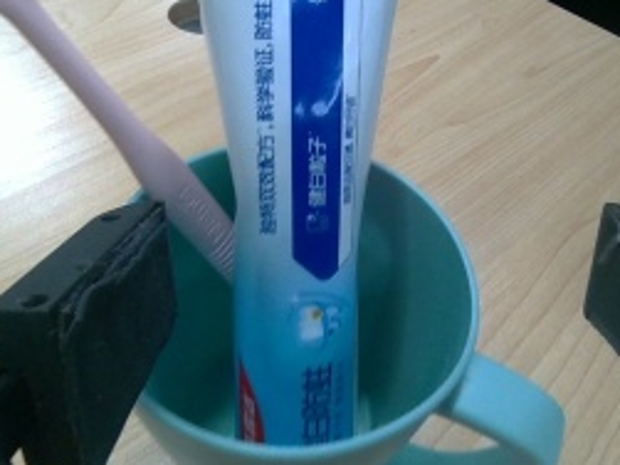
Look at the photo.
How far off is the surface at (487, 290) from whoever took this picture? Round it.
25 cm, roughly.
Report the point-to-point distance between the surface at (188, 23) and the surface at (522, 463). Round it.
About 35 cm, straight-line.
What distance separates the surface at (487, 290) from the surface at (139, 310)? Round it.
That's roughly 19 cm.
